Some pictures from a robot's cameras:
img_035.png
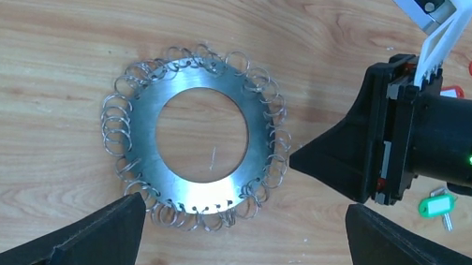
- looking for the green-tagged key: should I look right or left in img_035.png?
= right
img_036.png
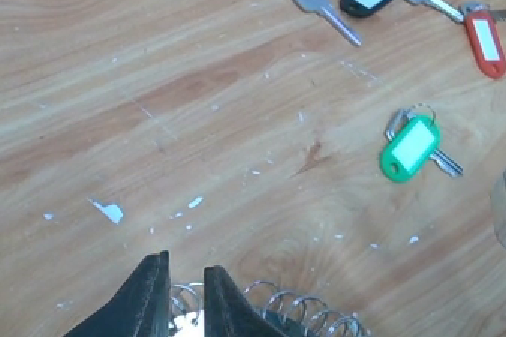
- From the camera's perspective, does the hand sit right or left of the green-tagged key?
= left
